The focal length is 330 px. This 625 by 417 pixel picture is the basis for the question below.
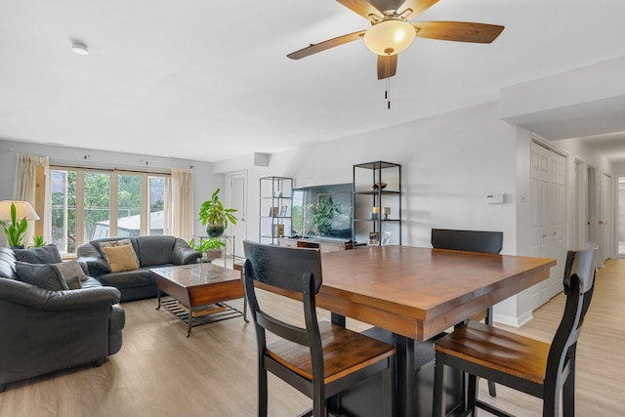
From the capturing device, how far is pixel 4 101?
3.57 meters

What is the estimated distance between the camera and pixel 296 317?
11.8ft

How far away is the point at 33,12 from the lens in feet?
6.46

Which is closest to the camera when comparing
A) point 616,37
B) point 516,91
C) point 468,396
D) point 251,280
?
point 251,280

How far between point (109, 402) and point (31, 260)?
2.31 metres

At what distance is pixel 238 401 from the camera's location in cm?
204

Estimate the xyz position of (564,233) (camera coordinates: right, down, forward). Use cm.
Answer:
(361, 36, 465)

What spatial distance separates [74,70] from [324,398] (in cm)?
324

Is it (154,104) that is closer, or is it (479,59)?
(479,59)

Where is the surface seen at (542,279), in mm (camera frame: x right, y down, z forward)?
(1087, 337, 1537)

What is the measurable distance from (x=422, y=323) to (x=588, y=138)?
6.06 m

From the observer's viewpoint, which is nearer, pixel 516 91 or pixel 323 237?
pixel 516 91

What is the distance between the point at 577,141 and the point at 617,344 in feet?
11.4

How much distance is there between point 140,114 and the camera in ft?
13.4

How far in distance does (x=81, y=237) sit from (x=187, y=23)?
5971mm

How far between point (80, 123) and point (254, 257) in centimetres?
460

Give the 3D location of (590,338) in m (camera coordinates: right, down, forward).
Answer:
(2.59, 1.21, 3.03)

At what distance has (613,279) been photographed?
538cm

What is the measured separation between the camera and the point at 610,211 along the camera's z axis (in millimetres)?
7270

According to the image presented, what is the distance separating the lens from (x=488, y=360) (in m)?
1.24

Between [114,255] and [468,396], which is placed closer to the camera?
[468,396]

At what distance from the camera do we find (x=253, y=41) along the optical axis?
2.31m

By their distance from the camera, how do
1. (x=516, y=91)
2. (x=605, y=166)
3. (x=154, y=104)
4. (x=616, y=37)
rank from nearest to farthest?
(x=616, y=37)
(x=516, y=91)
(x=154, y=104)
(x=605, y=166)
